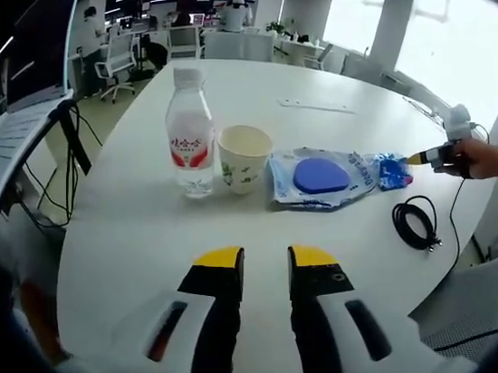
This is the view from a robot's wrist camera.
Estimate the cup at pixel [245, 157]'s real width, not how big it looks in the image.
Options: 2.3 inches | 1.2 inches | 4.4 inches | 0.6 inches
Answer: 2.3 inches
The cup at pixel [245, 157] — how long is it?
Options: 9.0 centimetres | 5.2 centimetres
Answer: 9.0 centimetres
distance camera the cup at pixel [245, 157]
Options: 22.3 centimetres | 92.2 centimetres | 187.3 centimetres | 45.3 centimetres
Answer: 22.3 centimetres
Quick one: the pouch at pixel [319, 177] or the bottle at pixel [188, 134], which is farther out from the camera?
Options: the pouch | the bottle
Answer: the pouch
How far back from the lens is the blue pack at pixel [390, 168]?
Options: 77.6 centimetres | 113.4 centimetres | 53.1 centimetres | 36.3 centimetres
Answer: 36.3 centimetres
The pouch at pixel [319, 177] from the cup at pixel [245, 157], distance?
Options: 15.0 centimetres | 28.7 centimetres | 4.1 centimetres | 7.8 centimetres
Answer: 15.0 centimetres
